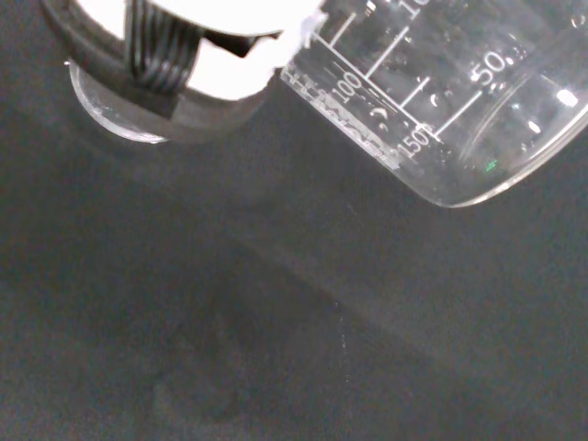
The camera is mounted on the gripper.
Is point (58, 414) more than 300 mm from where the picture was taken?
No
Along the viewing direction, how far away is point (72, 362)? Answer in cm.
22.4
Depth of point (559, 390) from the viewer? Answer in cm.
31.7
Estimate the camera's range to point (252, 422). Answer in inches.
9.7
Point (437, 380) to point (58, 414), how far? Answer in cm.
17.8
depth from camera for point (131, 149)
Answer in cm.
25.1
